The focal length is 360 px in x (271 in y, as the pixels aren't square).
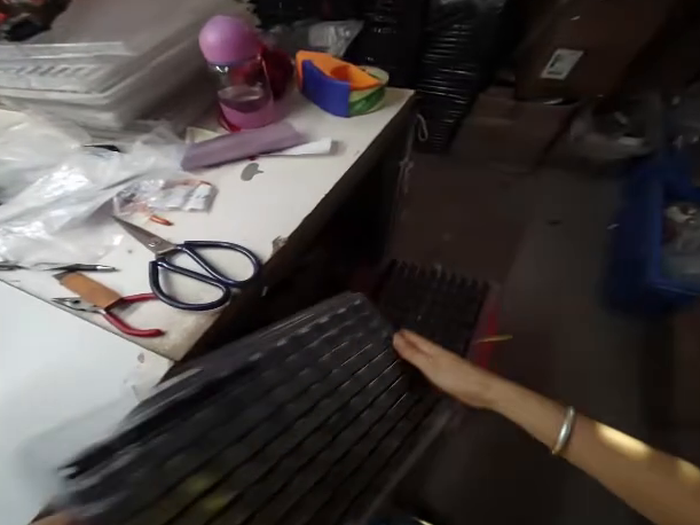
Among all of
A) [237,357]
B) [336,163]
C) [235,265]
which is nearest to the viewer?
[237,357]

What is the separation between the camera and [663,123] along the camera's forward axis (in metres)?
1.456

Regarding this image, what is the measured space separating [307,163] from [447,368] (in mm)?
347

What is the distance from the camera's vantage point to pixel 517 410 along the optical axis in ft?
1.127

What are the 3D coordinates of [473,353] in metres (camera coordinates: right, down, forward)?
(0.195, 0.197, 0.602)

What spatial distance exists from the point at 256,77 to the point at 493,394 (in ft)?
1.819

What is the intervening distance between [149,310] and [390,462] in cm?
28.1

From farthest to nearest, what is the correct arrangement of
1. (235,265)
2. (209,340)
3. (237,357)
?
(235,265)
(209,340)
(237,357)

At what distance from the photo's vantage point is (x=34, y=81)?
1.182ft

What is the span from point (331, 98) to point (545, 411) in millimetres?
536

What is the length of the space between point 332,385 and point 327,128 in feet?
1.393

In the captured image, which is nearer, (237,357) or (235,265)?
(237,357)

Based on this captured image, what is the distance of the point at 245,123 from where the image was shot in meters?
0.489

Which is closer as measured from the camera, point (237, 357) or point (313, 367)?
point (237, 357)

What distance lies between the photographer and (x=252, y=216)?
38.3 centimetres

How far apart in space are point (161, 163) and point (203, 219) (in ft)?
0.384

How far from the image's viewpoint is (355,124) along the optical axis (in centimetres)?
49.3

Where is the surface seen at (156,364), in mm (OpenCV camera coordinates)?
(-154, 108, 267)

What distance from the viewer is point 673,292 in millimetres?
1023

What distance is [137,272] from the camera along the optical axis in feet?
1.087

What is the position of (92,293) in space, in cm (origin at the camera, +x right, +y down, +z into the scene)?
(-24.5, 3.9, 31.4)

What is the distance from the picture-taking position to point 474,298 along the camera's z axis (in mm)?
656
